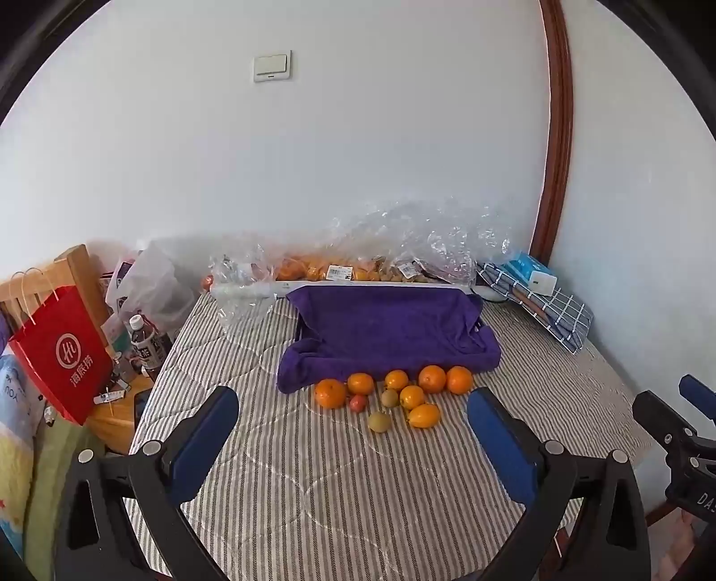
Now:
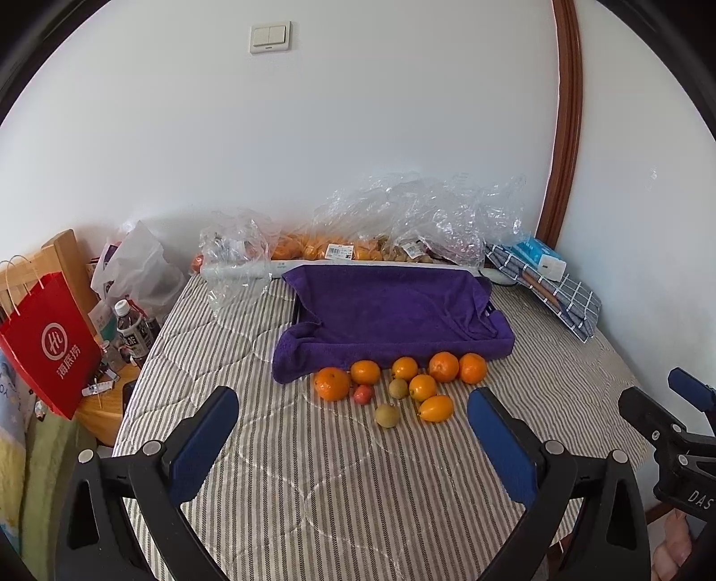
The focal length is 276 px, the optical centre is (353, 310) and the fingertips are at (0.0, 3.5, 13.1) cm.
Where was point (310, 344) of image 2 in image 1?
[312, 358]
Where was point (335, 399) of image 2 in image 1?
[333, 407]
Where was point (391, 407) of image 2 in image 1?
[383, 415]
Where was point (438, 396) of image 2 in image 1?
[426, 405]
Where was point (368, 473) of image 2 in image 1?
[361, 472]
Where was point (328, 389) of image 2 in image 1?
[327, 397]
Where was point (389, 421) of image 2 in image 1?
[380, 427]
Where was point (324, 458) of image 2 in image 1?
[322, 458]
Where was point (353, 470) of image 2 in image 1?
[347, 469]
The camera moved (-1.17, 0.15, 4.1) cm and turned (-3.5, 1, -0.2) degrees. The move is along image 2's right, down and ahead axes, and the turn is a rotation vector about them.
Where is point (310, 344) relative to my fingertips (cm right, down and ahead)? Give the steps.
Same point in image 1: (312, 358)
Lens distortion: small
With the camera's turn undone = (312, 358) rotated by (3.5, -1, 0.2) degrees = (307, 341)
Disparity in x = 307 - 310 = -3 px, too small to triangulate
Depth by eye: about 33.6 cm
Right of the camera = (x - centre x) * depth / focal length = (310 - 353) * 33.6 / 276 = -5.2 cm
Down from the camera = (y - centre y) * depth / focal length = (344 - 310) * 33.6 / 276 = 4.1 cm
Offset = (right, down, depth) - fingertips = (-5.2, 4.1, 33.6) - (0.0, 3.5, 13.1) = (-5.2, 0.6, 20.5) cm
Between the fingers? no
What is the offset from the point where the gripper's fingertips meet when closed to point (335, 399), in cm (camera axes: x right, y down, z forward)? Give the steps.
Same point in image 1: (333, 407)
Lens distortion: too large to triangulate
Depth by eye: about 30.6 cm
Right of the camera: about -2.1 cm
Down from the camera: about 10.4 cm
Offset = (right, down, depth) - fingertips = (-2.1, 10.4, 30.6) - (0.0, 3.5, 13.1) = (-2.1, 6.9, 17.5) cm
Between the fingers? no
